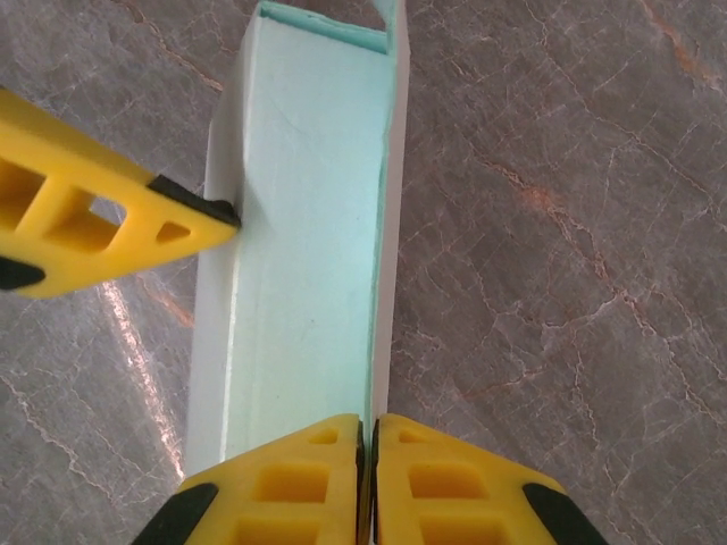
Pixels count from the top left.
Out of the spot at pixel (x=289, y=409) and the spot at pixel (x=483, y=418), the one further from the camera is the spot at pixel (x=483, y=418).
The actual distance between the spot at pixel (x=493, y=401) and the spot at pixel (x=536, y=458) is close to four centimetres.
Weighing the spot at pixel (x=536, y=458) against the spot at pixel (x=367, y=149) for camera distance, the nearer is the spot at pixel (x=367, y=149).
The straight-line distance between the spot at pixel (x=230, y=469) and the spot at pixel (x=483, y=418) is seventeen centimetres.
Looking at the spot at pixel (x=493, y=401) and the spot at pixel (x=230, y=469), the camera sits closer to the spot at pixel (x=230, y=469).
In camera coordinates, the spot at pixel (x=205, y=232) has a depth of nine centimetres.
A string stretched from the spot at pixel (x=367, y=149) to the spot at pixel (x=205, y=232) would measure four centimetres.
